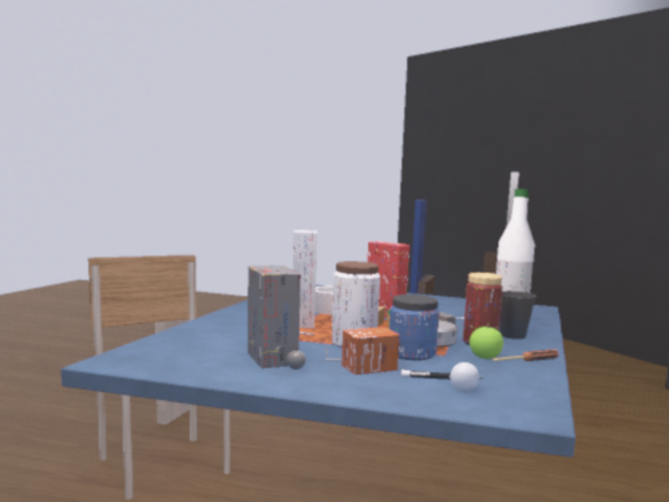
Operator: Which of these is closer to the viewer: the surface at (218, 474) or the jar at (415, 325)? Answer in JSON.
Robot: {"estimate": "jar at (415, 325)"}
Operator: Tell me the distance between the camera and the ball at (464, 376). [millimetres] Answer in JSON.
Robot: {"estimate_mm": 876}
Operator: What is the depth value of the surface at (147, 470) in millimetres? Answer in JSON.
Robot: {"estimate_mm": 2561}
Operator: Find the depth of the box at (273, 313). [millimetres] Answer in JSON.
Robot: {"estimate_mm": 983}
Operator: From this vantage point, how far off is the surface at (475, 299) in millimetres? Answer in JSON.
Robot: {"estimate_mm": 1140}
Operator: How much further away from here is the surface at (534, 312) than the surface at (498, 296) in millimetres? Answer in JSON.
Robot: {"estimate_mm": 362}
Operator: Can you tell me whether the surface at (387, 293) or the surface at (427, 344) is closer to the camera? Answer in JSON.
Robot: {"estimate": "surface at (427, 344)"}
